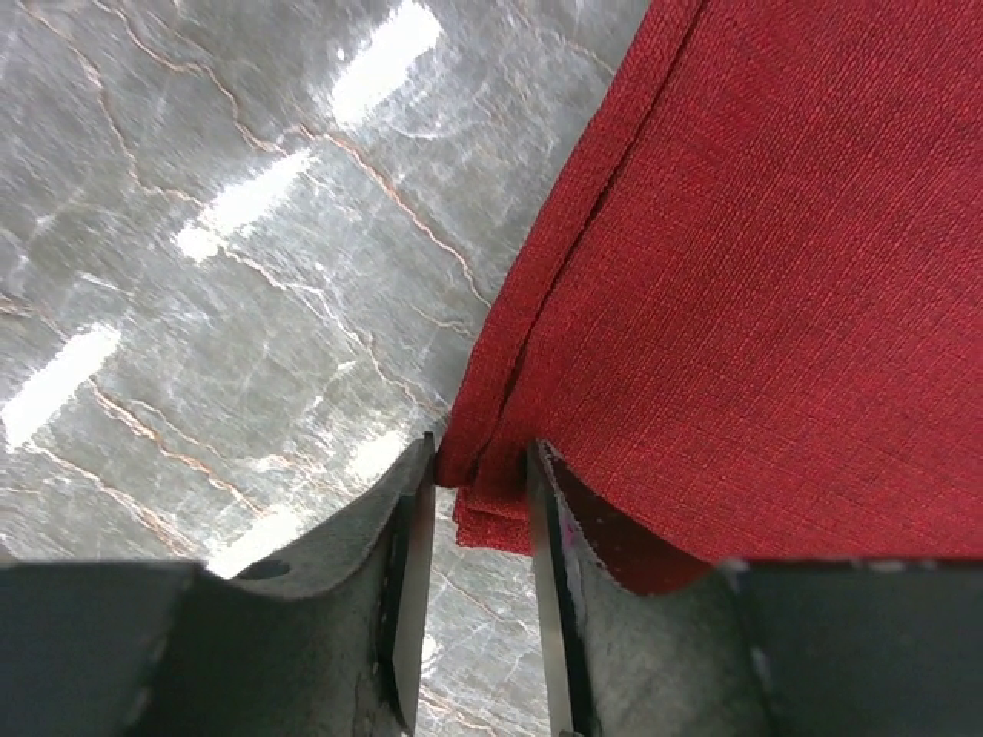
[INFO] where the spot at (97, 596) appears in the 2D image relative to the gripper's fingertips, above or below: Below.
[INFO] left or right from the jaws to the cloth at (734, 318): Right.
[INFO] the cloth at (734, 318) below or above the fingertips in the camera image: Above.
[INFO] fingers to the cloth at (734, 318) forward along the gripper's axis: 0.7 in.
